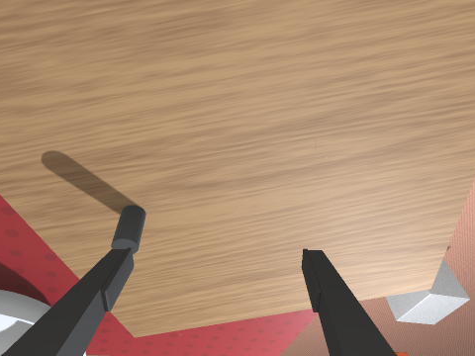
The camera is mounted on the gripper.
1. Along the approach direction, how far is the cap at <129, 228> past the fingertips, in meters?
~0.086 m
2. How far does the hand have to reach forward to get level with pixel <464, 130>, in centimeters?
~10.8 cm
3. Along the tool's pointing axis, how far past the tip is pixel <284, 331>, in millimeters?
~191 mm
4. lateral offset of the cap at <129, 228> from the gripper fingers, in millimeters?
left 69 mm
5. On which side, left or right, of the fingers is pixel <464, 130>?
right
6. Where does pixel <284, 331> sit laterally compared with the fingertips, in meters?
right 0.057 m
